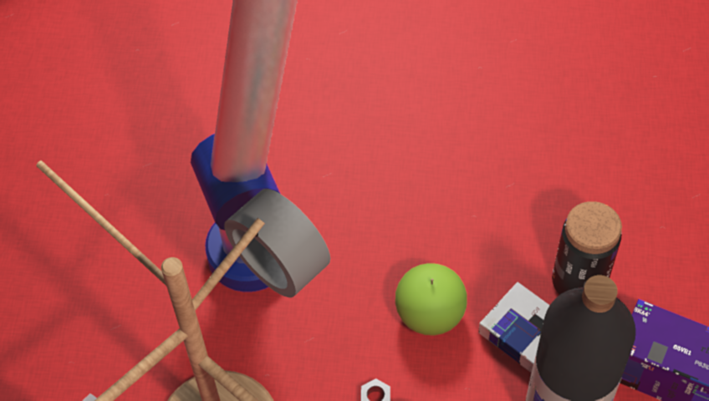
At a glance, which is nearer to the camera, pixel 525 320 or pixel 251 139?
pixel 251 139

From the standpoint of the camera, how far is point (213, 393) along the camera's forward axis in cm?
135.3

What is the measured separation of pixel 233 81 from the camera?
1.261m

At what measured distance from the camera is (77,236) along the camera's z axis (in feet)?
5.219

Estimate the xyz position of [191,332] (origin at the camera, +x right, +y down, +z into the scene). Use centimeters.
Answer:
(-15.3, 12.4, 122.5)

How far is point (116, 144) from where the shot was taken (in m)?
1.660

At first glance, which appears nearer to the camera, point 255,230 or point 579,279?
point 255,230

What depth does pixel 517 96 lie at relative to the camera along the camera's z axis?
66.33 inches

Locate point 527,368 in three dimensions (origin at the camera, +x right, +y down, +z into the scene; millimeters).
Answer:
(196, 191, 1481)

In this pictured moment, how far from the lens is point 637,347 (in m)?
1.412

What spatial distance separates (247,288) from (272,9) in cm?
45.7

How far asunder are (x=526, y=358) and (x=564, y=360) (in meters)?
0.231

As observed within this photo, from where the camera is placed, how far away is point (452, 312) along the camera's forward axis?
146.1 centimetres

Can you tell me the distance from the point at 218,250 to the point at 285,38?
39.3 centimetres

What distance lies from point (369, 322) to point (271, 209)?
0.322 m

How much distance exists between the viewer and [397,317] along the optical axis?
4.997ft

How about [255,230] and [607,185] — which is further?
[607,185]

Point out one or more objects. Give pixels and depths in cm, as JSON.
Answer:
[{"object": "bottle", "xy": [583, 345], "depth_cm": 122.0}]
